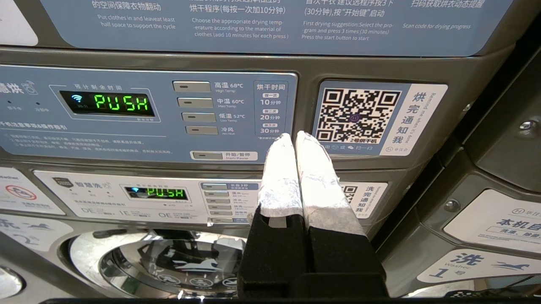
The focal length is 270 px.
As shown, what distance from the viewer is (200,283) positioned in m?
0.634

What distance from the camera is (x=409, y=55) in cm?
18.9

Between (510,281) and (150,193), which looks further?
(510,281)

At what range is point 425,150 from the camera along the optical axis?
0.274 m

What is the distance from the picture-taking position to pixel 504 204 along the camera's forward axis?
0.986 feet

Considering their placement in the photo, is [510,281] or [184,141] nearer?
[184,141]

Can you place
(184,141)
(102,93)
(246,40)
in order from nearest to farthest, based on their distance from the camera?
(246,40) < (102,93) < (184,141)

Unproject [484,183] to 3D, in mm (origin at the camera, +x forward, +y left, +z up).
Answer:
(300, -232, -34)

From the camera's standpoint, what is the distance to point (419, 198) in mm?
395

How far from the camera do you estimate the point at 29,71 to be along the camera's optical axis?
19.6 centimetres

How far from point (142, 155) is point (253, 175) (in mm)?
110

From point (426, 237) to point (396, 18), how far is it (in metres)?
0.349

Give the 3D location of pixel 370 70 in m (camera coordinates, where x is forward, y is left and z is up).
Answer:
(0.198, -0.070, 0.058)

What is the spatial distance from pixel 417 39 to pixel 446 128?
0.380ft

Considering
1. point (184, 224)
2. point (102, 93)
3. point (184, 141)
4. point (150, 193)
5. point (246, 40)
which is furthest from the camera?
point (184, 224)

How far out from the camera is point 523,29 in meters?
0.187

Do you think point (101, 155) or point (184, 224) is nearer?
point (101, 155)

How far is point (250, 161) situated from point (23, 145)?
0.708 ft

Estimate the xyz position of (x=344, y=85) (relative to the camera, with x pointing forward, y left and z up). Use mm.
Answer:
(208, -54, 50)

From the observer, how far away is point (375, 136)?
0.834 feet

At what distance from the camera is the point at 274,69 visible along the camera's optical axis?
0.195 m

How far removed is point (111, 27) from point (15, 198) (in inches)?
12.88

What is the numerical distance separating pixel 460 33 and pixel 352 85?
0.074m
